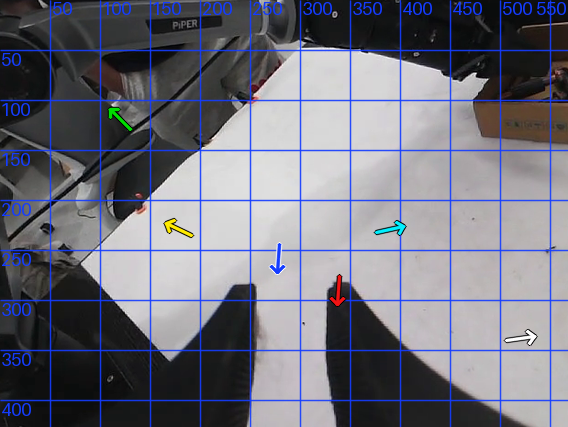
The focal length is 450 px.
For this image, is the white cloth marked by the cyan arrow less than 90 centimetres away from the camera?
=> Yes.
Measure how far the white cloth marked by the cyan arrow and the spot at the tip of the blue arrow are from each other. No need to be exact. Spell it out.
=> Sixteen centimetres.
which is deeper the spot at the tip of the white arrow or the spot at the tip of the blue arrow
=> The spot at the tip of the blue arrow.
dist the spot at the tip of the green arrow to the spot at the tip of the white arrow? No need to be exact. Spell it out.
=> One hundred twenty-one centimetres.
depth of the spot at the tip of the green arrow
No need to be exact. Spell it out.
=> One hundred twenty-eight centimetres.
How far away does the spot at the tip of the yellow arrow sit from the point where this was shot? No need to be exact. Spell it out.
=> Seventy-one centimetres.
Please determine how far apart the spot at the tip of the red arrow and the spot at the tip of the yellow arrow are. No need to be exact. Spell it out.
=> Sixty-three centimetres.
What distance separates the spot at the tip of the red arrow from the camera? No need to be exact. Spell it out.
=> Eleven centimetres.
